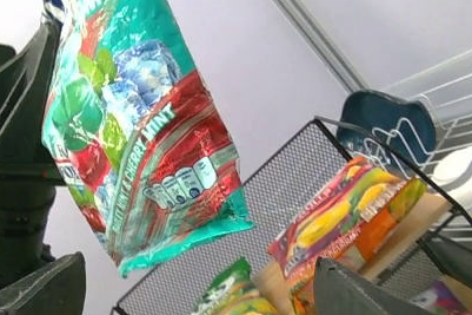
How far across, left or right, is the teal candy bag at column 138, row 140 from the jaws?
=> Left by 2.3 cm.
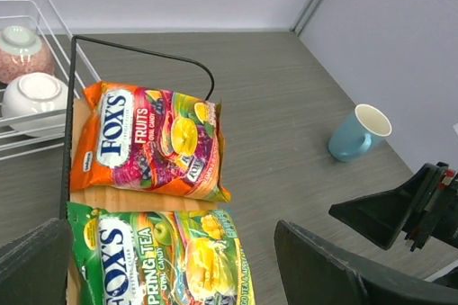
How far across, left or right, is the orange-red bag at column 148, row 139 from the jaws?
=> Left by 2.7 cm.
